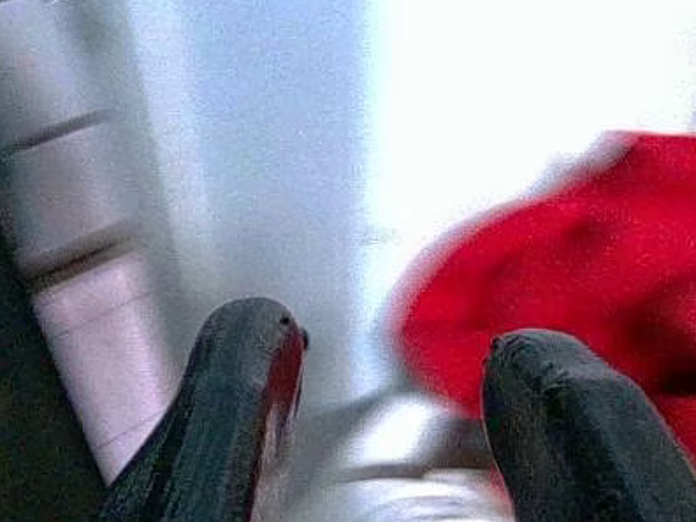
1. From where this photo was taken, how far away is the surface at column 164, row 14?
about 27.1 centimetres
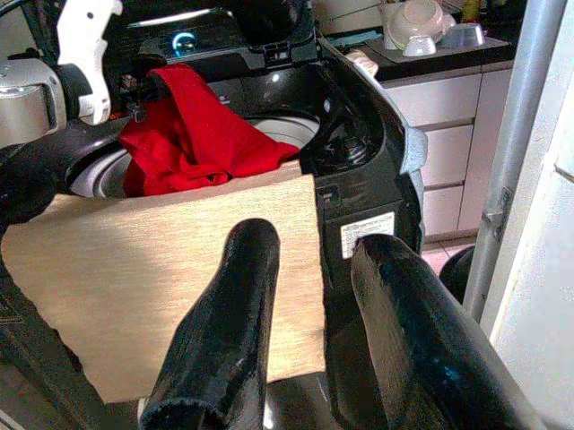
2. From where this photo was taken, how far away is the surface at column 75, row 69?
about 31.5 centimetres
